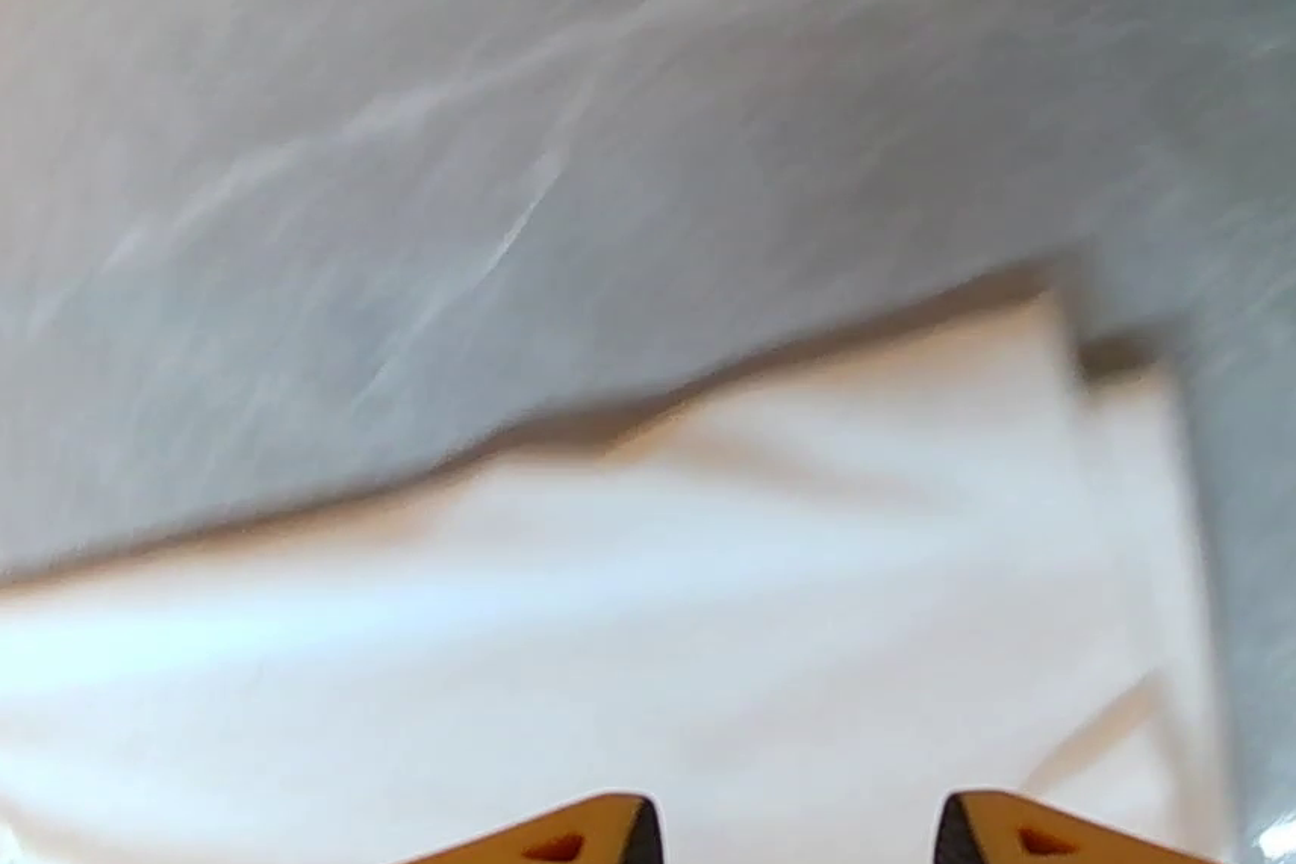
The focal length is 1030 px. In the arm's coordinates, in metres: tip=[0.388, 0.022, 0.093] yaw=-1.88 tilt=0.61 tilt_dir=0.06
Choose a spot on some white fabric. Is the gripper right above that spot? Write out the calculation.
White fabric: at (866, 583)
Going straight down, the gripper lands at: (911, 612)
Offset right in the image ≈ -0.008 m
Offset up in the image ≈ 0.006 m
Image right, in the arm's axes = (cos(yaw), sin(yaw)) = (cos(-1.88), sin(-1.88)) = (-0.304, -0.953)
Image up, in the arm's axes = (-sin(yaw), cos(yaw)) = (0.953, -0.304)
Move = offset right · image right + offset up · image up = -0.008 · (-0.304, -0.953) + 0.006 · (0.953, -0.304) = (0.008, 0.006) m
Target = tip + move = (0.388, 0.022) + (0.008, 0.006) = (0.396, 0.028) m
Length of the move = √(0.008² + 0.006²) = 0.010 m
Lined up (within 0.02 m)? 0.010 < 0.02, so yes
